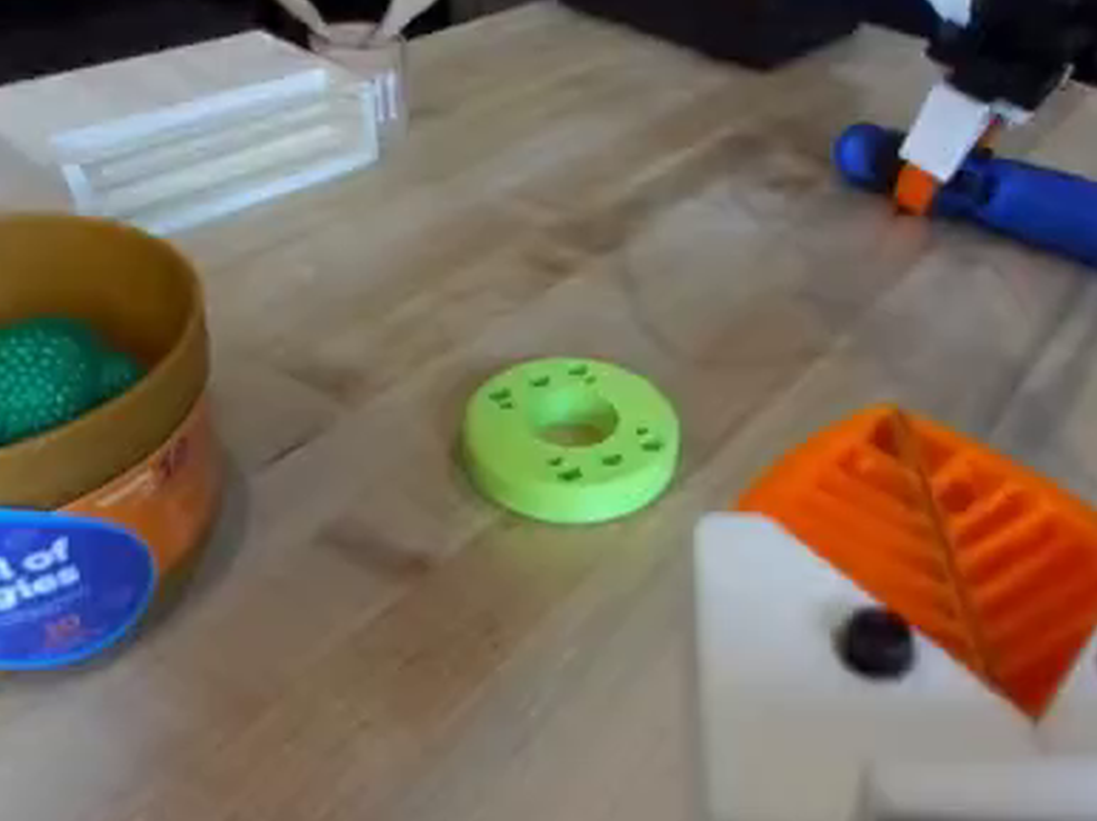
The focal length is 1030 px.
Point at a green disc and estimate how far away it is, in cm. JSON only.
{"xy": [569, 419], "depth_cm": 43.5}
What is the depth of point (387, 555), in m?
0.379
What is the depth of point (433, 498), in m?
0.405
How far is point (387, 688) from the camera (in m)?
0.333
